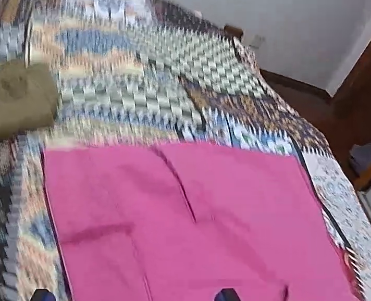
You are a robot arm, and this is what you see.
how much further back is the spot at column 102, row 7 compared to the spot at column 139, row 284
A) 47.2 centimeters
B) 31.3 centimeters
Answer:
A)
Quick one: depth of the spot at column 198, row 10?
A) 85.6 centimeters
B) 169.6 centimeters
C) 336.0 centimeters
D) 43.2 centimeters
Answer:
B)
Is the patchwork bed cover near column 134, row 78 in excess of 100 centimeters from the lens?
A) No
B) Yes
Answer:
A)
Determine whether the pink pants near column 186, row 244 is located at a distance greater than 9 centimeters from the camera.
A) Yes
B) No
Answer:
A)
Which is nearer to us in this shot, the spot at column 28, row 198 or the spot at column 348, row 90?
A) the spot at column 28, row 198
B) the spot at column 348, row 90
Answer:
A)
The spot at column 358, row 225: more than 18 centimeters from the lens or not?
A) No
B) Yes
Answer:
B)
